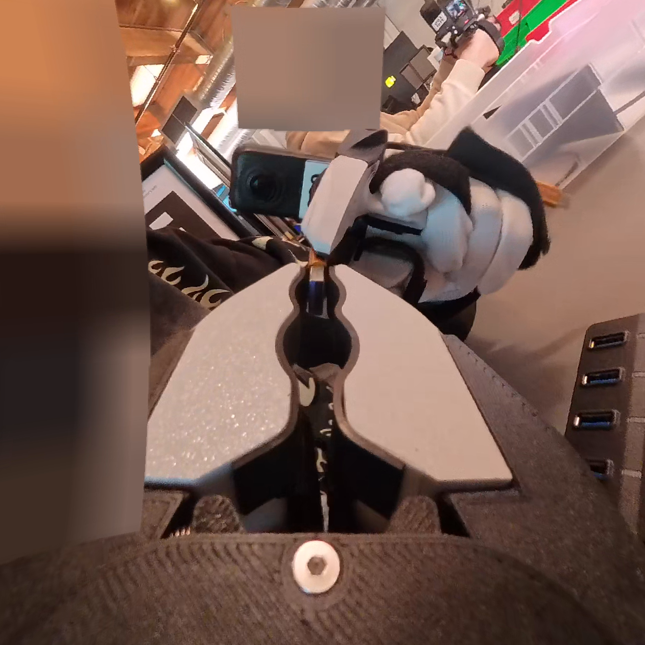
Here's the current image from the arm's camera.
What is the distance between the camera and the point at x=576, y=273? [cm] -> 27.4
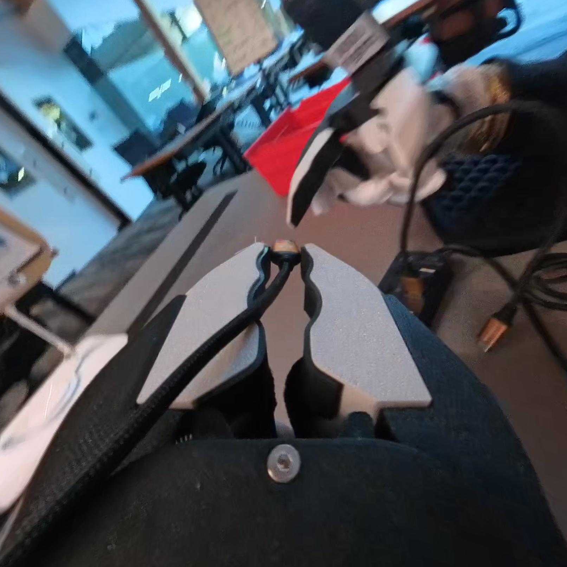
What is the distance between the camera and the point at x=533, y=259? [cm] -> 19.7
